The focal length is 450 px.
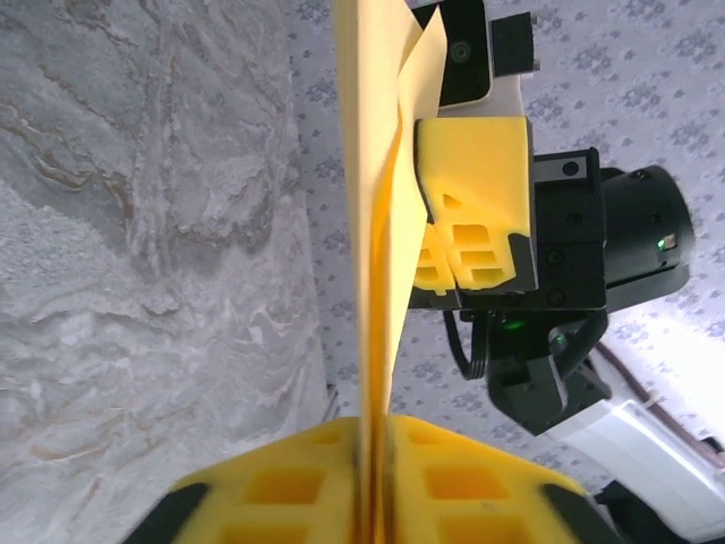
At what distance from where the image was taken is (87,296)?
0.247 meters

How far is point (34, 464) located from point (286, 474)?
21.1cm

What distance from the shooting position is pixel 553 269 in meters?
0.172

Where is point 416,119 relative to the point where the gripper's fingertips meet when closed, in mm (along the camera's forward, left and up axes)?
(18, -11, 73)

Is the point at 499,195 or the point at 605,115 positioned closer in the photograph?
the point at 499,195

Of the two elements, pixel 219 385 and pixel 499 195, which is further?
pixel 219 385

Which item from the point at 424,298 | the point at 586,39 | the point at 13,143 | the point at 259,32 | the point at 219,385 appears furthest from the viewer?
the point at 586,39

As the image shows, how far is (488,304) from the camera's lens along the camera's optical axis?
6.86 inches

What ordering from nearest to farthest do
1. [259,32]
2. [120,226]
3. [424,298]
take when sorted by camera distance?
[424,298] → [120,226] → [259,32]

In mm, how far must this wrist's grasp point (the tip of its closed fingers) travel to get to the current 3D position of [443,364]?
634

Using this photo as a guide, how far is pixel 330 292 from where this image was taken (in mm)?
746

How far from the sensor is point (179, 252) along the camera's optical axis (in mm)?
337

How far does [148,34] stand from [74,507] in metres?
0.303

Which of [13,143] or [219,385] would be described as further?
[219,385]

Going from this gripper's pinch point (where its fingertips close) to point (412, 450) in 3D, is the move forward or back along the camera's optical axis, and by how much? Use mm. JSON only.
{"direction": "back", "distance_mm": 20}

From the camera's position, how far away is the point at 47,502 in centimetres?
21.5

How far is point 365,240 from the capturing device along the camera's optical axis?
70mm

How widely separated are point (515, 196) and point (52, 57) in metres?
0.253

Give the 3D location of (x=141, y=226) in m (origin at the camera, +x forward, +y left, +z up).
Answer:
(0.295, 0.152, 0.031)

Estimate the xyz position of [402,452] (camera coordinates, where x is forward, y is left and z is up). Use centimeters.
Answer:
(7.3, -0.6, -2.9)

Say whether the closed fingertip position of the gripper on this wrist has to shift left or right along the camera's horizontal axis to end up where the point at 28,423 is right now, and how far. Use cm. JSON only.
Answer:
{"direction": "left", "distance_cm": 16.2}

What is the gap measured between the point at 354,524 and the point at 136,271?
0.274 m

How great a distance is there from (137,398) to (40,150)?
0.156 metres

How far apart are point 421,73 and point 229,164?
352 mm

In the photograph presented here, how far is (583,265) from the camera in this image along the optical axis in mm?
170

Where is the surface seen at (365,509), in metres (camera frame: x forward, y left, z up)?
(0.067, 0.000, -0.036)

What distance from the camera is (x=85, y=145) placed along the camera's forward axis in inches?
9.84
